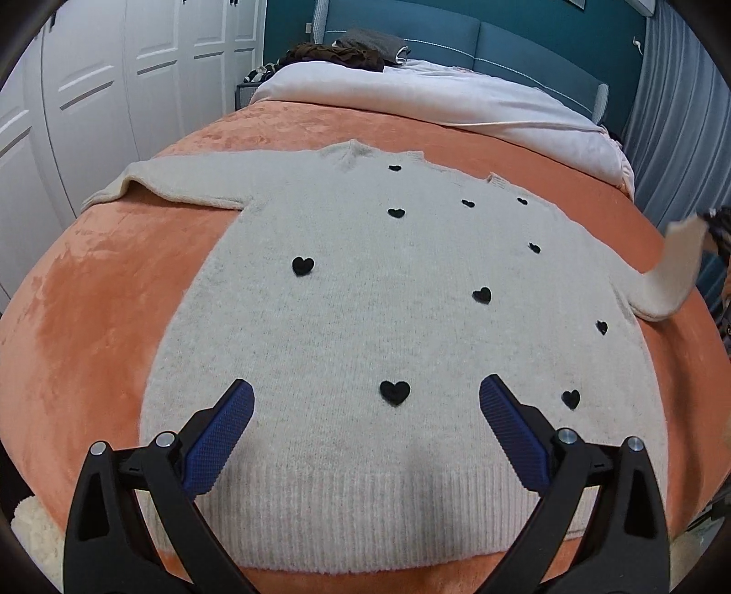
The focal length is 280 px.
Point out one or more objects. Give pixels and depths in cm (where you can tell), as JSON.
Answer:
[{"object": "orange bed cover", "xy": [100, 292]}, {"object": "sweater", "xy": [389, 320], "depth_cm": 21.4}, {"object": "ribbed hem", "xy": [365, 511], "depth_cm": 12.0}]

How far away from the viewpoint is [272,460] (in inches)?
5.20

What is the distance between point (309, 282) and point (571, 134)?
128.8 cm

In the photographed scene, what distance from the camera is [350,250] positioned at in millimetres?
261

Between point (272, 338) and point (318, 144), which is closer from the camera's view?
point (272, 338)

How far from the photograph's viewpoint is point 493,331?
21.9 centimetres

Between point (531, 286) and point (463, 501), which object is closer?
point (463, 501)

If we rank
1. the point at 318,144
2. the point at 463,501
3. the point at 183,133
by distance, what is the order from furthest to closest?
the point at 183,133 → the point at 318,144 → the point at 463,501

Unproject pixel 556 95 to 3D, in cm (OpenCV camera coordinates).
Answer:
(122.4, -128.6, 112.2)

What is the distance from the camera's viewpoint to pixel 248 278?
0.219 m

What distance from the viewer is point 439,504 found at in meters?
0.126

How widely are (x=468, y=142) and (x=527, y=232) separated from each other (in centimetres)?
46.9

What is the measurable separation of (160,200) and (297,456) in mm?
367

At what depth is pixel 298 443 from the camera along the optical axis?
14.2 cm

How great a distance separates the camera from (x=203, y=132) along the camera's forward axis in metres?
0.488

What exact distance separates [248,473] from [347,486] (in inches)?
2.20

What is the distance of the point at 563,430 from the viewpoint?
0.208 feet

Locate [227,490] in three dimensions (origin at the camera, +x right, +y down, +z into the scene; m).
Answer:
(-0.076, 0.107, 0.114)
